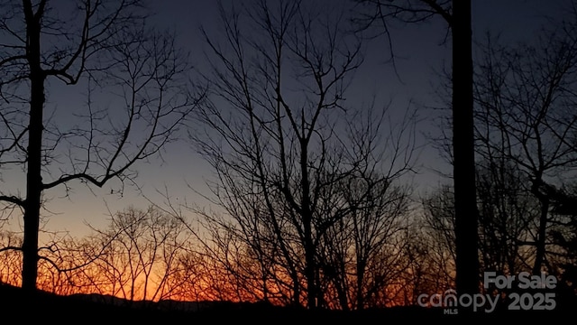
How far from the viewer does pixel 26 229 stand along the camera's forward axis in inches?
349

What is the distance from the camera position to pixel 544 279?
1191 cm

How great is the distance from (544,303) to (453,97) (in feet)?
15.0

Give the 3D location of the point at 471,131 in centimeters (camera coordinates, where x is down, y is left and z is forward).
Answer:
(-36, -215, 659)

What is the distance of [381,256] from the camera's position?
11406 mm

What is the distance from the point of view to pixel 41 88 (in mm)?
9367

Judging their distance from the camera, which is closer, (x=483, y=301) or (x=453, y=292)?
(x=483, y=301)

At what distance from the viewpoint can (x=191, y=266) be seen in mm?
11609

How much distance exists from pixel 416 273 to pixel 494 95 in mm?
5048

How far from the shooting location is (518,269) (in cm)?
1659

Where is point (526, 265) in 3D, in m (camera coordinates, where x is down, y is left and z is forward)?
(2.92, -6.76, 15.95)

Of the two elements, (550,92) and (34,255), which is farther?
(550,92)

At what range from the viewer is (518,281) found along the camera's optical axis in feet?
40.4

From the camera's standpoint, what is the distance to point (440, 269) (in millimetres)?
20969

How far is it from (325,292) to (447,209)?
10147 mm

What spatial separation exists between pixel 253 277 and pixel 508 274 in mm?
9040

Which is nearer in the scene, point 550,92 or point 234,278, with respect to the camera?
point 234,278

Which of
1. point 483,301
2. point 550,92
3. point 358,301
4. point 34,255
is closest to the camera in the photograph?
point 483,301

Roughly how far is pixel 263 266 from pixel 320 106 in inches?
119

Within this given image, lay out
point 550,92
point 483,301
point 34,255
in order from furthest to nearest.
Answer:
point 550,92 > point 34,255 > point 483,301

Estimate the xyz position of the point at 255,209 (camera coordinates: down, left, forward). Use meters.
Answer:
(0.83, 0.58, 9.87)

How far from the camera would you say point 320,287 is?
979 centimetres

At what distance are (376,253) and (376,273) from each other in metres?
0.41
